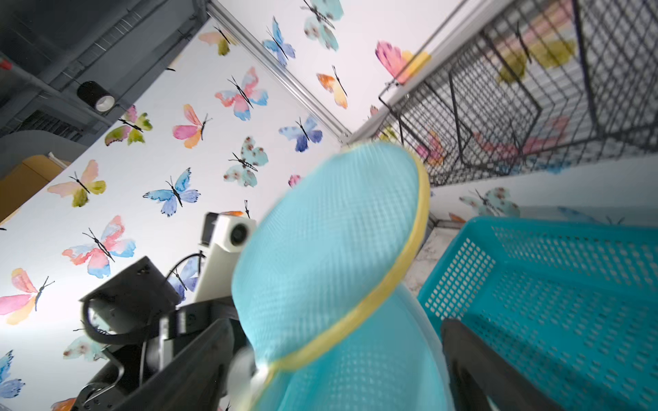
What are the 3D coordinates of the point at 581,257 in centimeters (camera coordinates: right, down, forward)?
(37.8, 7.5, 34.6)

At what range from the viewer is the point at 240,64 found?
2.281ft

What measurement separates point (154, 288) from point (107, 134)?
0.656 m

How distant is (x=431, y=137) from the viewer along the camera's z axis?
0.493 meters

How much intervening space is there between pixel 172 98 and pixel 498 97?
0.791 metres

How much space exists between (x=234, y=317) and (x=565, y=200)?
0.543m

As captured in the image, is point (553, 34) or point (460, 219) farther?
point (460, 219)

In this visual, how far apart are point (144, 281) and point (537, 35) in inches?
19.25

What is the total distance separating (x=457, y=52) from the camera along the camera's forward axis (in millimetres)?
317

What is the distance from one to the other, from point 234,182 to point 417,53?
567mm

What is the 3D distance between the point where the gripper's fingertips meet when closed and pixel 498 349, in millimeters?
463

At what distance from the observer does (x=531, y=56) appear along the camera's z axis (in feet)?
0.947

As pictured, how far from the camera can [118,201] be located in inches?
24.69

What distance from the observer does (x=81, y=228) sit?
23.69 inches

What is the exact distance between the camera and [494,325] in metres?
0.431

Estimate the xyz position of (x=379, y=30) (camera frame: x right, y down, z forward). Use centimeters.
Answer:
(8.6, -28.4, 40.3)

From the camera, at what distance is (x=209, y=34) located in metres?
0.675

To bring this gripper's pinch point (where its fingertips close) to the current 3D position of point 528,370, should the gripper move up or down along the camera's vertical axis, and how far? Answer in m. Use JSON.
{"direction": "down", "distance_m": 0.188}

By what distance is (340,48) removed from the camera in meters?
0.498

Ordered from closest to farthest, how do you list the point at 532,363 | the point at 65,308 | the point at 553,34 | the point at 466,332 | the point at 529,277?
the point at 466,332 → the point at 553,34 → the point at 532,363 → the point at 529,277 → the point at 65,308

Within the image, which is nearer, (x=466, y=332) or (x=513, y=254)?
(x=466, y=332)

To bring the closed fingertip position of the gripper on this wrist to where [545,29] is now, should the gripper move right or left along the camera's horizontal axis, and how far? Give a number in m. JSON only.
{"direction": "right", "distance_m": 0.241}

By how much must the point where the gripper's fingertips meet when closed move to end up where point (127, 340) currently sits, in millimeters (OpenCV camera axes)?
(-178, 60, 105)

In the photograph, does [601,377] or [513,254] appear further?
[513,254]

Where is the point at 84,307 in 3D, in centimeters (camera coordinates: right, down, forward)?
(-20.7, 8.1, 19.3)

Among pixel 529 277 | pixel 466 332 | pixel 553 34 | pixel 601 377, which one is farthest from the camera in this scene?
pixel 529 277
